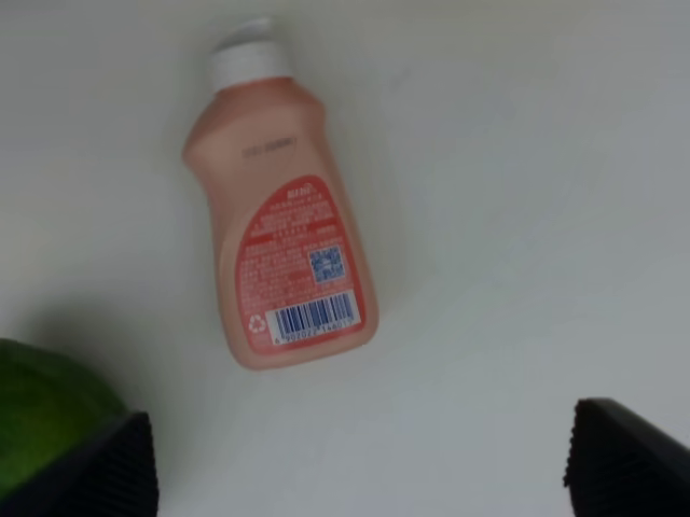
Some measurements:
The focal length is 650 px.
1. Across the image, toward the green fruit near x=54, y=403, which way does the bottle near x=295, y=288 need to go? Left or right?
Left.
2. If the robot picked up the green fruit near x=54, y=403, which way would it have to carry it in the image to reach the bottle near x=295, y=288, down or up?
Up.
